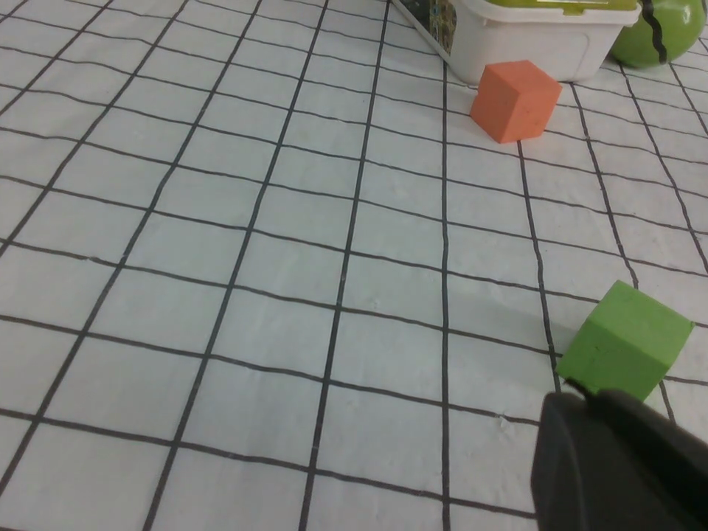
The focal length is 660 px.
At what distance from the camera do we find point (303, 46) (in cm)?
46.2

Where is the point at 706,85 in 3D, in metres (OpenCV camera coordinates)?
(0.282, -0.144, 0.550)

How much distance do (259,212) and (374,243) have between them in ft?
0.19

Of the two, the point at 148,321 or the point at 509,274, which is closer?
the point at 148,321

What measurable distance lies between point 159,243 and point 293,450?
117mm

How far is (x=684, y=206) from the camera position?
40.4cm

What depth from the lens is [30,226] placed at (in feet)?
0.93

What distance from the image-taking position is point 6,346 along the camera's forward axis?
23.7cm

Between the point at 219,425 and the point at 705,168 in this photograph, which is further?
the point at 705,168

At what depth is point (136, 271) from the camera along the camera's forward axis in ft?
0.91

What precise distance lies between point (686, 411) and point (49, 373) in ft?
0.83

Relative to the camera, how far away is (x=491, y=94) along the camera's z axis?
1.359 feet

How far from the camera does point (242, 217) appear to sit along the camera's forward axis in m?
0.32

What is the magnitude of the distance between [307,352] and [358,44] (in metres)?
0.29

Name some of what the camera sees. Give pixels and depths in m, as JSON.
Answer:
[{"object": "green cube", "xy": [628, 344], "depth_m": 0.258}]

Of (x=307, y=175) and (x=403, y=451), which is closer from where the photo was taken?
(x=403, y=451)

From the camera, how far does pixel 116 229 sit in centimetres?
29.3

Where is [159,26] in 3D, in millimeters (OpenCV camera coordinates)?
(-130, -160, 443)
